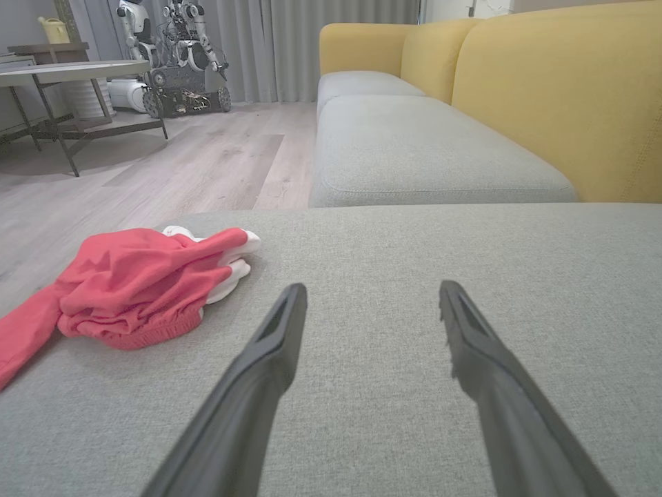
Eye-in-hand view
> Tell me the distance from the camera to the surface at column 552, row 171. Answer in mm. Tell me briefly.
Estimated at 698 millimetres.
> Report the point-to-point distance between the surface at column 317, row 279 and the surface at column 641, row 176. Answer in mm. Tell me briefly.
Somewhere around 681 millimetres.
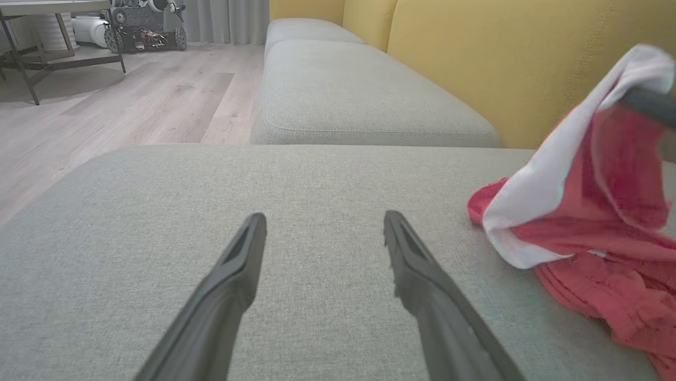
> Tell me the distance from the camera to the surface at column 472, row 112. Answer in mm. Tell me briefly.
Estimated at 770 millimetres.
> Report the point-to-point distance between the surface at column 472, row 112 and the surface at column 210, row 75. Answer in mm. Tell me briefly.
Somewhere around 1997 millimetres.
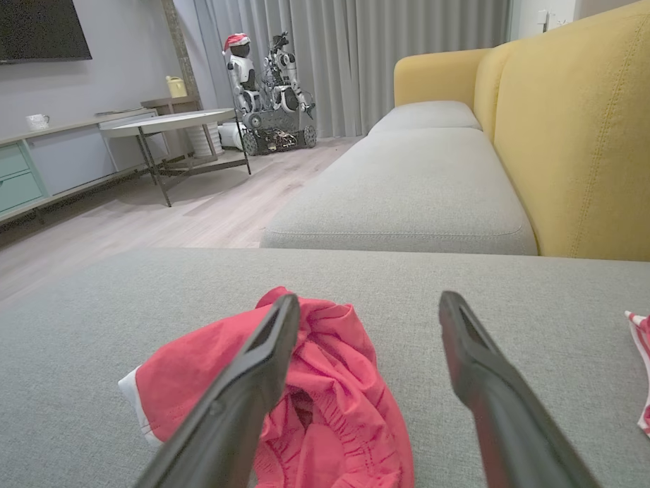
> Tell me the distance from the camera to the surface at column 35, row 83. Answer in mm. Tell me briefly.
Estimated at 2435 millimetres.
> Report the point-to-point distance between the surface at column 55, row 295 and the surface at column 466, row 331. Answer in mm. Tell me briefly.
Somewhere around 629 millimetres.
